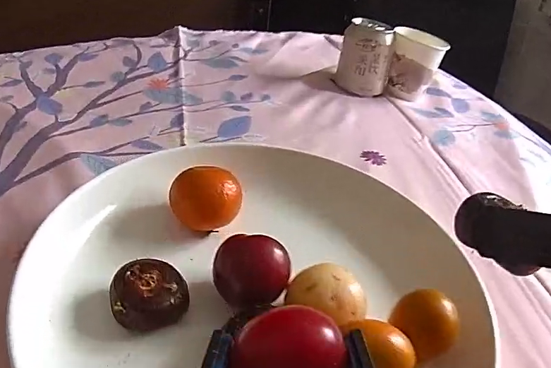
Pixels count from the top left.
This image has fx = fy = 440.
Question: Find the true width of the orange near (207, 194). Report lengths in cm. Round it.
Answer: 4 centimeters.

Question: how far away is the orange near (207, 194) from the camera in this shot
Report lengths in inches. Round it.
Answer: 10 inches.

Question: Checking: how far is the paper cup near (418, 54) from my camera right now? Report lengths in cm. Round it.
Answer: 49 centimeters.

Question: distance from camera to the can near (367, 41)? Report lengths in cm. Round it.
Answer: 48 centimeters.

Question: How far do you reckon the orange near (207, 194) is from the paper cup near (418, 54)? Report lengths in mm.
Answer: 378 millimeters.

